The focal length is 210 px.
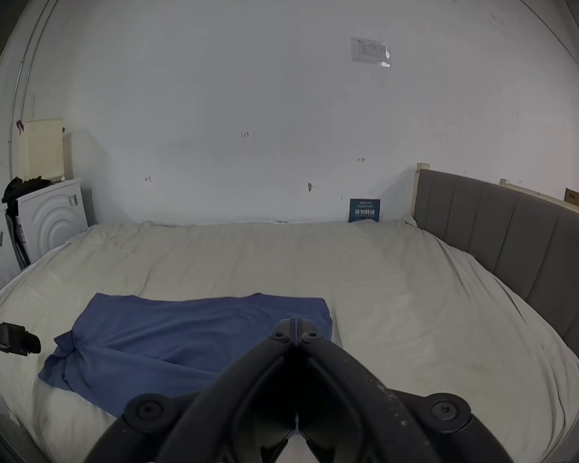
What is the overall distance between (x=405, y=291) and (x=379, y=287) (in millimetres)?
71

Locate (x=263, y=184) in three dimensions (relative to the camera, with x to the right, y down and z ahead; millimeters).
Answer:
(-138, -250, 1117)

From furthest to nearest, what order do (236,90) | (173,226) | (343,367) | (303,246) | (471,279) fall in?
(173,226)
(236,90)
(303,246)
(471,279)
(343,367)

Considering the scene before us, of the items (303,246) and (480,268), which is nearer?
(480,268)

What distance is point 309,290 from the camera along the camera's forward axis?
0.538 meters

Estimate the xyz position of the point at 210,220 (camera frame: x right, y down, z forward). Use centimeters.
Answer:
(-46.2, -6.2, 119.0)

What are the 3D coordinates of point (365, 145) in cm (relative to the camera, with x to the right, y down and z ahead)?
(39.8, -45.7, 102.6)

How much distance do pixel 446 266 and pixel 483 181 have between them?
338mm

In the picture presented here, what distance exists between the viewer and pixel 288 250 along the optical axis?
773 mm

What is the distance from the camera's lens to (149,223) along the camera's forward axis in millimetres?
1069

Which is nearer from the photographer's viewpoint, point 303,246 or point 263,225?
point 303,246

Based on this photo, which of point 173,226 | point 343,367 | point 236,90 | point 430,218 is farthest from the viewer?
point 173,226

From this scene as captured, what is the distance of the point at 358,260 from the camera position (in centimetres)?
67.4

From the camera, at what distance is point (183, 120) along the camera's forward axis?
100.0 centimetres

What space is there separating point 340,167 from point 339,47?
689 millimetres

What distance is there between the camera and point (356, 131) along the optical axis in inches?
39.52

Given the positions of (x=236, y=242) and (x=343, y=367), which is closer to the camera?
(x=343, y=367)

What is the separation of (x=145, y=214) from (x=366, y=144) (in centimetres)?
140.3

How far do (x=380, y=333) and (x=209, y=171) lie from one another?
109.8cm

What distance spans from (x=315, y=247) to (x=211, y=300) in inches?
17.22

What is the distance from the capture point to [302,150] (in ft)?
3.446

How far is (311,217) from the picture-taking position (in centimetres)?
116.9

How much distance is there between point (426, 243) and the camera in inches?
29.14
